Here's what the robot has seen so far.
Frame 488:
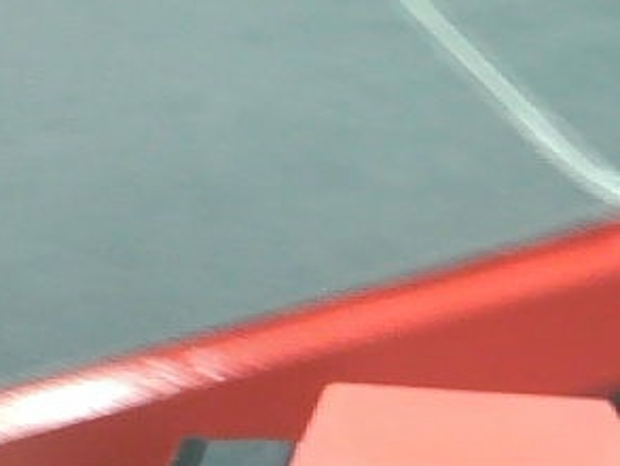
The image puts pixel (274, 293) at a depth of 58 centimetres.
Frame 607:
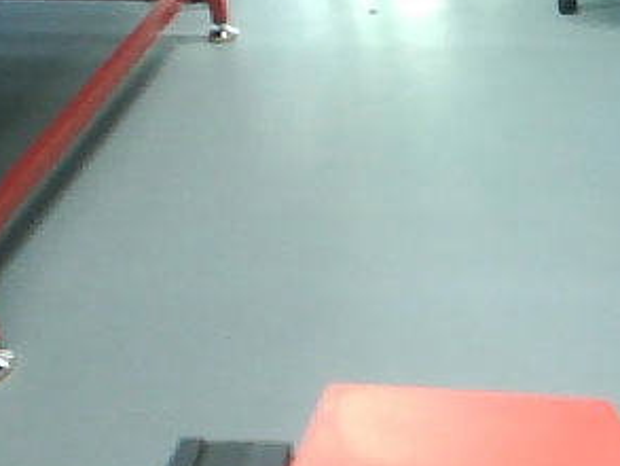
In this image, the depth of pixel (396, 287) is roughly 182 centimetres.
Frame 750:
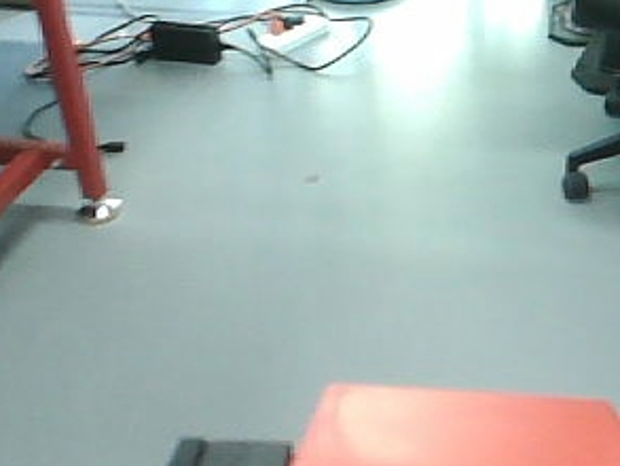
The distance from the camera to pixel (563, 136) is 218 centimetres.
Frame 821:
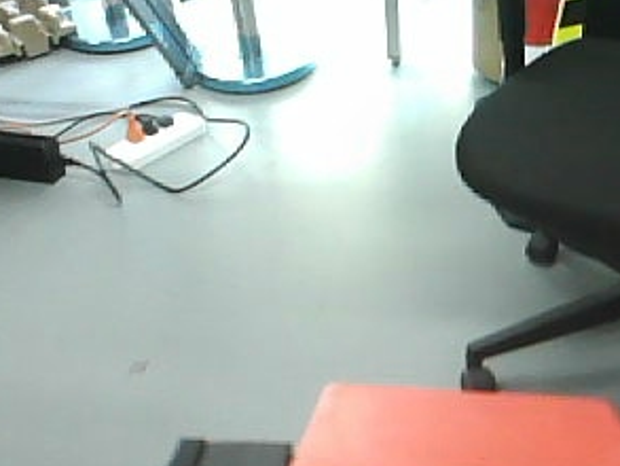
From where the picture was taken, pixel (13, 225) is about 206 centimetres away.
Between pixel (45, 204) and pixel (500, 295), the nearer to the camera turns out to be pixel (500, 295).
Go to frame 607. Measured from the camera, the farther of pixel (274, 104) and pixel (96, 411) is pixel (274, 104).
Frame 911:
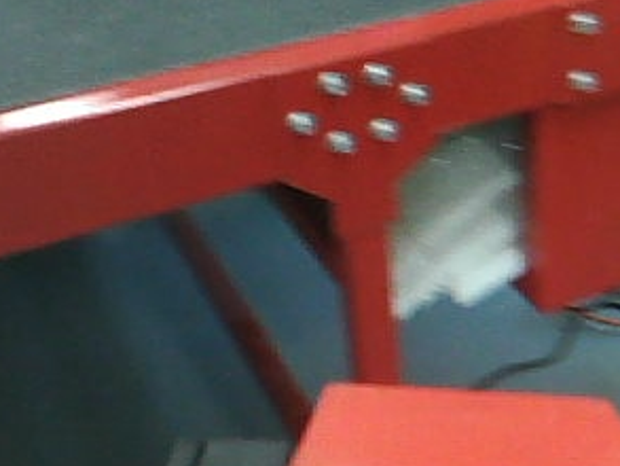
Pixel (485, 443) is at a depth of 10 centimetres.
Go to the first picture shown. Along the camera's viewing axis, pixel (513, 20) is 88 centimetres out.
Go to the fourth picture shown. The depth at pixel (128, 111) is 235 centimetres.
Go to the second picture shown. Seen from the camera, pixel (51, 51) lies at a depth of 280 centimetres.
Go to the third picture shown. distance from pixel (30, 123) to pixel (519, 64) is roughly 113 centimetres
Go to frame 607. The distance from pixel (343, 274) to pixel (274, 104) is 72 centimetres.
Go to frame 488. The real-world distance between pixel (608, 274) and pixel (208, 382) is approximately 20 centimetres.
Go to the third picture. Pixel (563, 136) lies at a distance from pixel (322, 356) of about 83 centimetres.
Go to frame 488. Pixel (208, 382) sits 50 centimetres from the camera.
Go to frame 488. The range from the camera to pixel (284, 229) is 63 centimetres.
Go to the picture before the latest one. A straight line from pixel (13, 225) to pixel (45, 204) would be 8 centimetres long.
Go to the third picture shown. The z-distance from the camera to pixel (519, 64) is 249 centimetres.
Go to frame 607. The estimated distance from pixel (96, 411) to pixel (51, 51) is 141 centimetres.
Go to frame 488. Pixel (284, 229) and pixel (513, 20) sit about 36 centimetres from each other.
